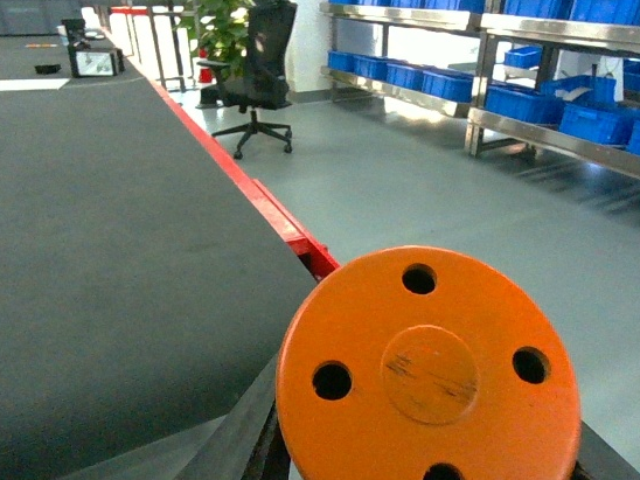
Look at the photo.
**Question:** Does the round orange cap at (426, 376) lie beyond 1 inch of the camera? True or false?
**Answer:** true

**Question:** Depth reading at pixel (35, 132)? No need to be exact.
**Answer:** 40 inches

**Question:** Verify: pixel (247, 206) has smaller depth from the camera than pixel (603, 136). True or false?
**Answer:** true

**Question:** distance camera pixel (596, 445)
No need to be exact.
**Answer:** 3 inches

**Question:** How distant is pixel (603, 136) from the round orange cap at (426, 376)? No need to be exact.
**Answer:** 111 inches

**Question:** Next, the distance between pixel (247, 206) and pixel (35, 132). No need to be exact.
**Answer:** 24 inches

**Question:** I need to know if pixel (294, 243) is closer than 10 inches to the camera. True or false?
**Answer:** false

